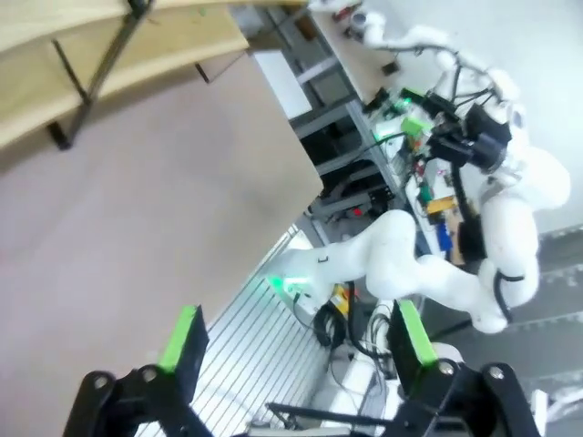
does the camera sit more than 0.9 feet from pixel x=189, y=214 yes
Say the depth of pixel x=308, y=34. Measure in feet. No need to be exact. 11 feet
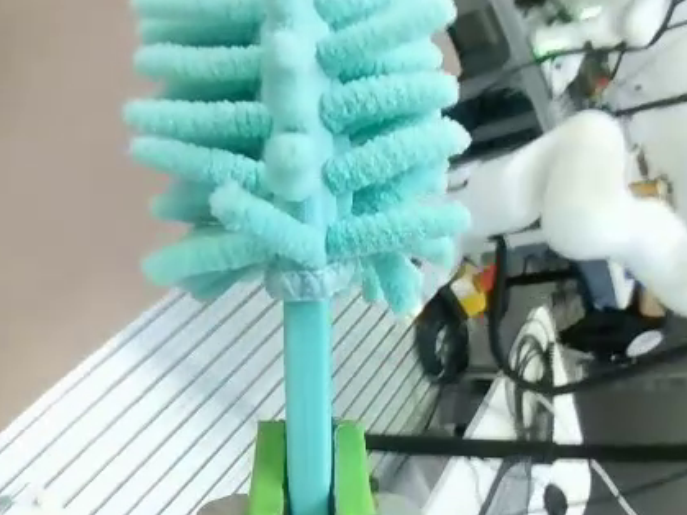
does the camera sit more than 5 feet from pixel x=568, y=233 no
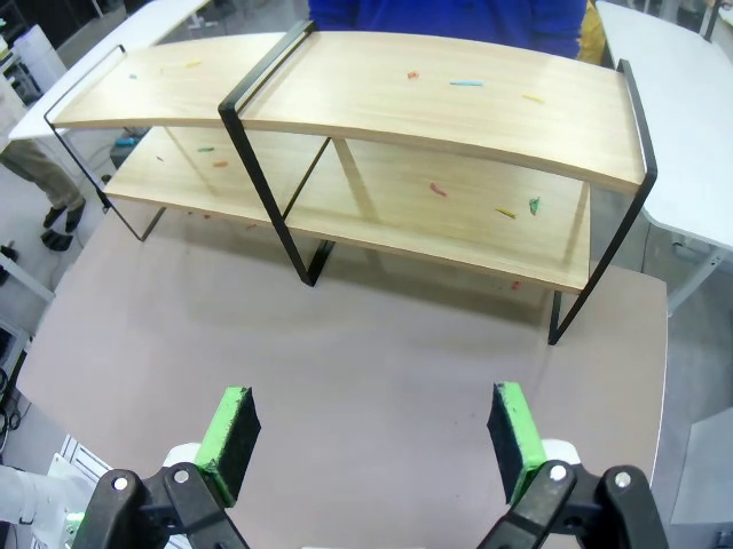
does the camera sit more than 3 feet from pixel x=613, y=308 no
